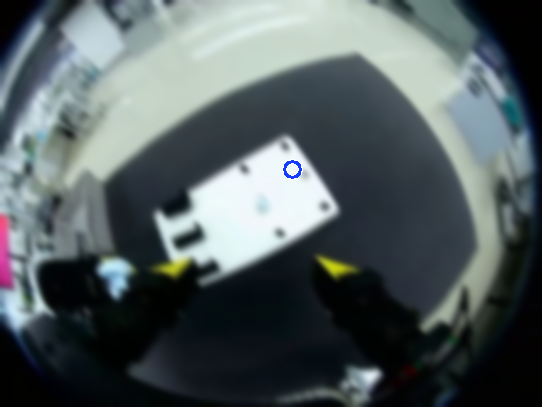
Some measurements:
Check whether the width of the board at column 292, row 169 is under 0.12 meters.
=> no
